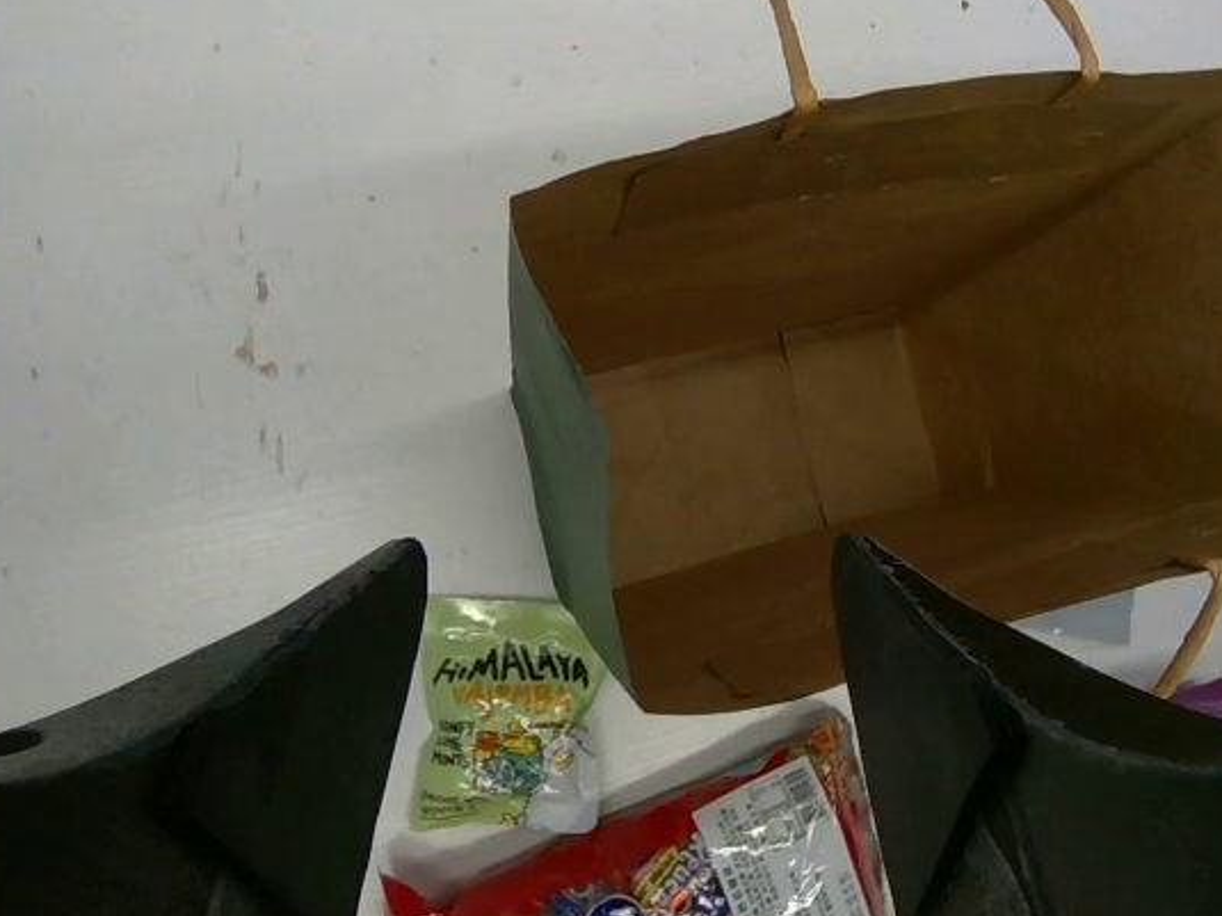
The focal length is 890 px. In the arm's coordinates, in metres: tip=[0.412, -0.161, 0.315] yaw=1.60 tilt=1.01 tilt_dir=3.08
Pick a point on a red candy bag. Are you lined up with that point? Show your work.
Red candy bag: pixel (764, 853)
Spot straight below the gripper: (560, 543)
Error right in the picture ≈ 0.092 m
Error up in the picture ≈ -0.137 m
Picture right, in the arm's axes = (cos(yaw), sin(yaw)) = (cos(1.60), sin(1.60)) = (-0.029, 1.000)
Picture up, in the arm's axes = (-sin(yaw), cos(yaw)) = (-1.000, -0.029)
Move = error right * picture right + error up * picture up = 0.092 * (-0.029, 1.000) + (-0.137) * (-1.000, -0.029) = (0.134, 0.096) m
Goal = tip + move = (0.412, -0.161) + (0.134, 0.096) = (0.546, -0.065) m
Length of the move = sqrt(0.134^2 + 0.096^2) = 0.165 m
Lined up (within 0.02 m)? 0.165 >= 0.02, so no
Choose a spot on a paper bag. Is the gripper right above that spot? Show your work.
Paper bag: pixel (1042, 332)
Spot straight below the gripper: (560, 543)
Error right in the picture ≈ 0.186 m
Error up in the picture ≈ 0.085 m
Picture right, in the arm's axes = (cos(yaw), sin(yaw)) = (cos(1.60), sin(1.60)) = (-0.029, 1.000)
Picture up, in the arm's axes = (-sin(yaw), cos(yaw)) = (-1.000, -0.029)
Move = error right * picture right + error up * picture up = 0.186 * (-0.029, 1.000) + 0.085 * (-1.000, -0.029) = (-0.090, 0.184) m
Goal = tip + move = (0.412, -0.161) + (-0.090, 0.184) = (0.322, 0.023) m
Length of the move = sqrt((-0.090)^2 + 0.184^2) = 0.205 m
Lined up (within 0.02 m)? 0.205 >= 0.02, so no
